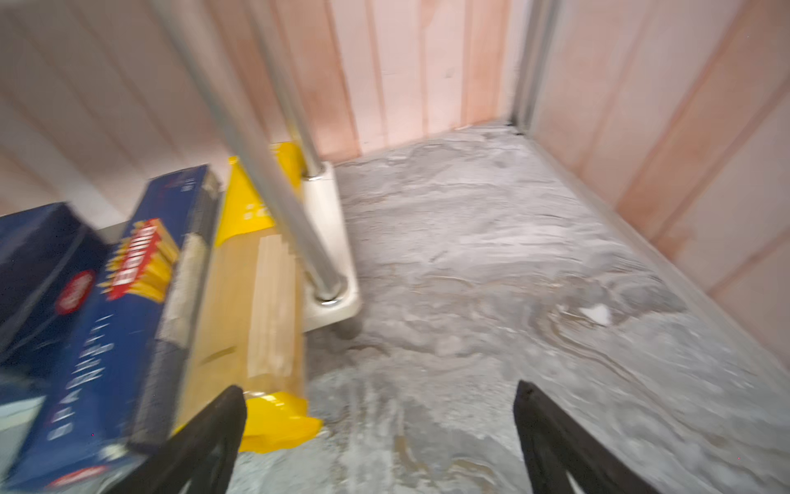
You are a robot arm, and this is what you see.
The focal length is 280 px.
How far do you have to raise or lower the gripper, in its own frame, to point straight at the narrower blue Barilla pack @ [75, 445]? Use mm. Down 67 mm
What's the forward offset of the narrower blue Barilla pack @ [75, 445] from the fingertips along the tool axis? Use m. 0.022 m
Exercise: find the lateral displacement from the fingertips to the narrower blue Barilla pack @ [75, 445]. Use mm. Left 161 mm
